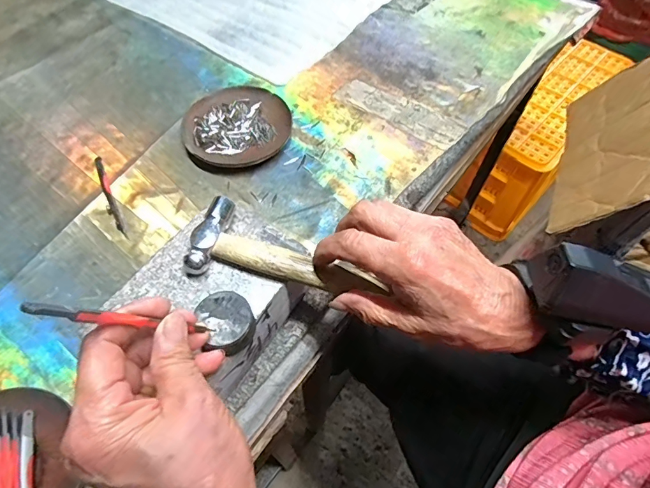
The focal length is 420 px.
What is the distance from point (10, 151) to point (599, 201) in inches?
23.66

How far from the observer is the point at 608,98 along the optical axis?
472 millimetres

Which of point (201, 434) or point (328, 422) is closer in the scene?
point (201, 434)

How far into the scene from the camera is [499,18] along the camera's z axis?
586 mm

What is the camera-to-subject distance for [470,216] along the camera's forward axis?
1044 mm

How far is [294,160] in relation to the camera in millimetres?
445

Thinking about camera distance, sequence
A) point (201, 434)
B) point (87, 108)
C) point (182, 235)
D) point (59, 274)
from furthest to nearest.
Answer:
point (87, 108) > point (59, 274) > point (182, 235) > point (201, 434)

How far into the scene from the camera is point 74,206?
410 mm

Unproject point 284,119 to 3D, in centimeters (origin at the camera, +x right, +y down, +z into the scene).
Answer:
(-4.5, -13.7, 46.1)

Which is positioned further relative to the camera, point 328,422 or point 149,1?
point 328,422

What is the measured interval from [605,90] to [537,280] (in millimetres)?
395

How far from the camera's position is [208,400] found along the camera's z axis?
195 millimetres

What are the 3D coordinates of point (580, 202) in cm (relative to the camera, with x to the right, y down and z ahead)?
(25.6, -4.1, 41.9)

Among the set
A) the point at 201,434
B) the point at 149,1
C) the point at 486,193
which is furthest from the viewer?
the point at 486,193

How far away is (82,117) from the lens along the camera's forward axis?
470mm

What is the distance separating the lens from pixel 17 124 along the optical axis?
1.521 ft

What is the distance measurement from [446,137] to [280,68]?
0.716ft

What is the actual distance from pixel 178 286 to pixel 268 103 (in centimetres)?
25.7

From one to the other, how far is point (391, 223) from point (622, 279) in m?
0.12

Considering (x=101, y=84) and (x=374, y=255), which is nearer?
(x=374, y=255)

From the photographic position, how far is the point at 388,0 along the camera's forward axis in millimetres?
603

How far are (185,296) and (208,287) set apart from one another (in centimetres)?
1.7

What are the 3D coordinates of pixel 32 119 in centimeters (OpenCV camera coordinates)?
(-32.8, -13.9, 46.8)
